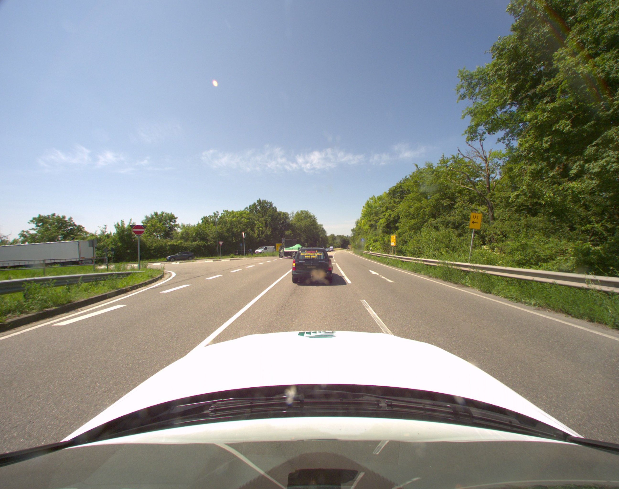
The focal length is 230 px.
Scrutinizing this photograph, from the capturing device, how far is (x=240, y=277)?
11.0 m

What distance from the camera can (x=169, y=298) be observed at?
6.76m

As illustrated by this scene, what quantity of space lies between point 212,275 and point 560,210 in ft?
51.4

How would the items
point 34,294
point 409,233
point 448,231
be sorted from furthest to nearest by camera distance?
1. point 409,233
2. point 448,231
3. point 34,294

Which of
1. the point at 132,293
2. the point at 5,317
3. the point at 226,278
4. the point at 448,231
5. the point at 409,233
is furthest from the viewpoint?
the point at 409,233

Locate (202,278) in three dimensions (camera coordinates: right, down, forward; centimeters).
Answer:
(-534, 165, 1110)

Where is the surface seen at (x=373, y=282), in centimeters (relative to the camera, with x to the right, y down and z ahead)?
(244, 158, 943)

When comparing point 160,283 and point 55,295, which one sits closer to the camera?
point 55,295

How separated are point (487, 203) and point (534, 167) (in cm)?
1009

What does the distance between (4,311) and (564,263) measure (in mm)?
15292

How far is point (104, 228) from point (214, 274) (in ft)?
159

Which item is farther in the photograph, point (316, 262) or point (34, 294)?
point (316, 262)

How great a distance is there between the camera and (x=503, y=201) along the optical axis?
526 inches

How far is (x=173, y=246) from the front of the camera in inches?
1676

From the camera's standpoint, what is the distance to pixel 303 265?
8847 millimetres

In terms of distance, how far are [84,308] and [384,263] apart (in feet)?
57.0

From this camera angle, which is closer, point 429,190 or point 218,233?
point 429,190

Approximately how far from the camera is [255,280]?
33.6ft

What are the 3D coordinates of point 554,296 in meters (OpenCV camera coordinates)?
(5.25, 1.15, 5.05)

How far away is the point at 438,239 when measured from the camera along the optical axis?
14.8m

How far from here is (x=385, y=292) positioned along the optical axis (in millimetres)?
7362

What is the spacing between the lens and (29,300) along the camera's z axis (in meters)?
5.34

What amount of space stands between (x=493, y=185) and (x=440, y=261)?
32.5 feet
